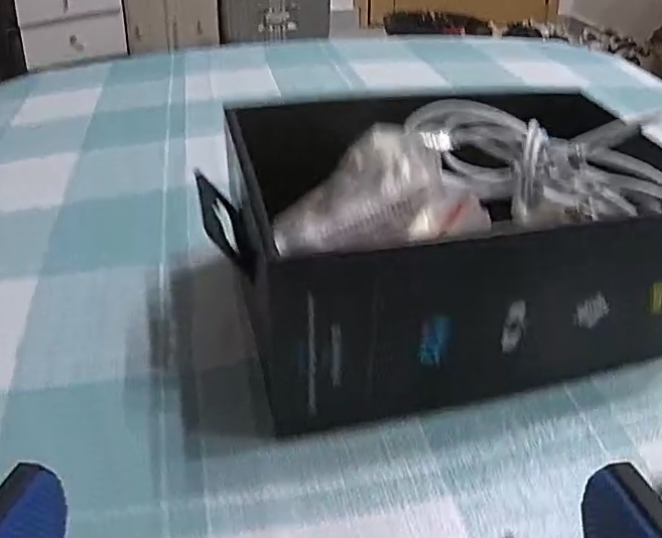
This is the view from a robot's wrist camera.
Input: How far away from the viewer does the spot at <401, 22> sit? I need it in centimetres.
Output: approx. 134 centimeters
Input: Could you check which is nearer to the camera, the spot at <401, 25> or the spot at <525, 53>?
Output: the spot at <525, 53>
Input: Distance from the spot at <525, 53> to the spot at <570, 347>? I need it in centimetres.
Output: approx. 49 centimeters
